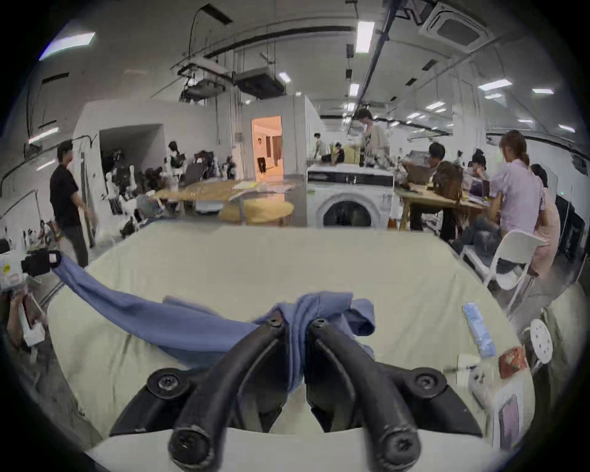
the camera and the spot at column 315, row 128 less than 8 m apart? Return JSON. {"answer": true}
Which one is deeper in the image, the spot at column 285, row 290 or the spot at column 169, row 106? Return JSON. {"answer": "spot at column 169, row 106"}
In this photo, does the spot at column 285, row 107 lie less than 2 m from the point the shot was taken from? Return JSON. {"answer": false}
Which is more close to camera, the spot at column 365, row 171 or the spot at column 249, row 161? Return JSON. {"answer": "spot at column 365, row 171"}
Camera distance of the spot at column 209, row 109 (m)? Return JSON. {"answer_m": 4.35}
